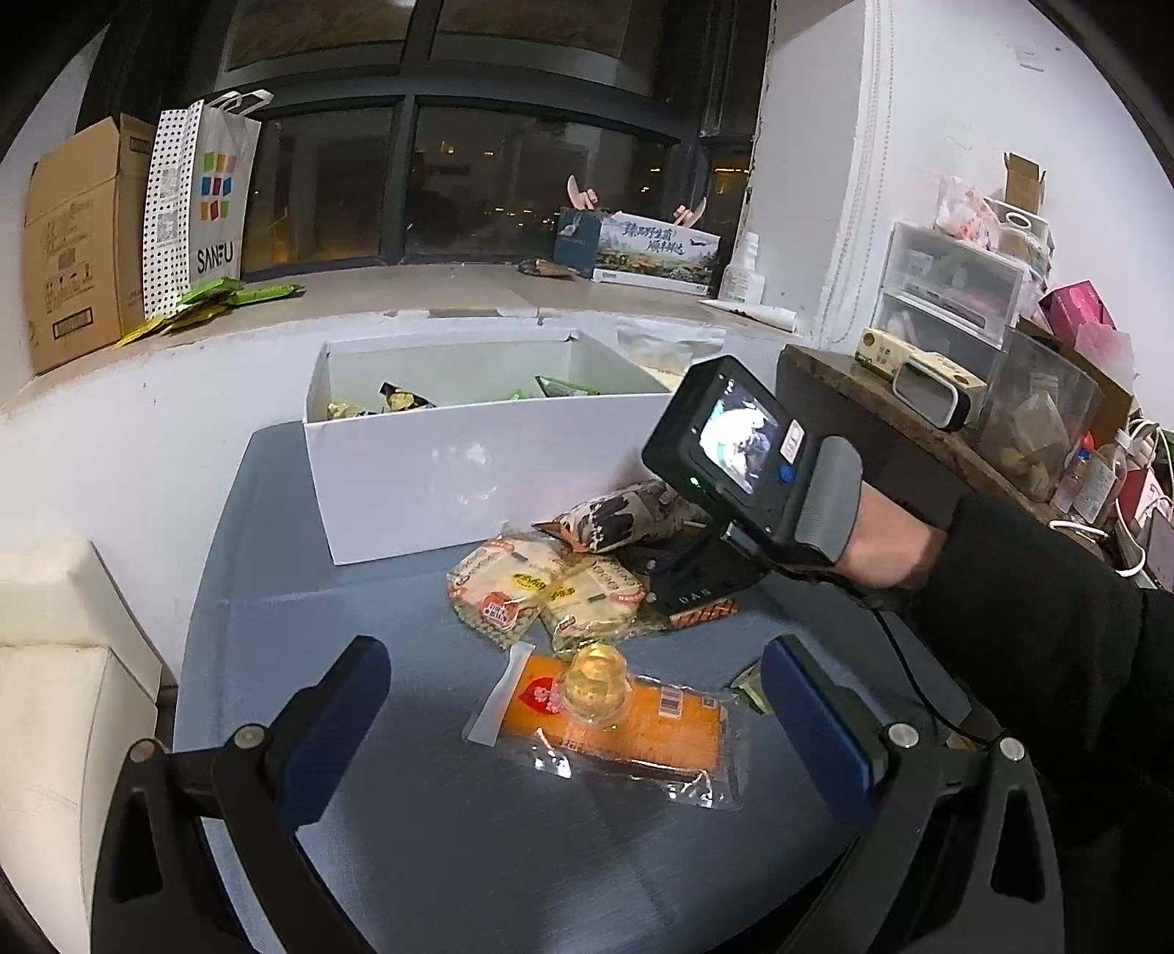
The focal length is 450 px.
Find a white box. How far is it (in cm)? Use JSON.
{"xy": [441, 478], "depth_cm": 30.4}
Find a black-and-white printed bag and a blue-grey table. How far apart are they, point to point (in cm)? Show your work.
Black-and-white printed bag: at (632, 514), depth ≈ 33.4 cm
Blue-grey table: at (441, 845), depth ≈ 16.8 cm
Difference across the image ≈ 19.2 cm
Depth difference = 33.4 - 16.8 = 16.6 cm
Straight-line distance = √(difference across the image² + depth difference²) = √(19.2² + 16.6²) = 25.4 cm
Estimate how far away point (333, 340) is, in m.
0.446
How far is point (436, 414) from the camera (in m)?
0.274
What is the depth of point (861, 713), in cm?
7.1
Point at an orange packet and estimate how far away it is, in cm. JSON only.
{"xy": [624, 723], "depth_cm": 22.9}
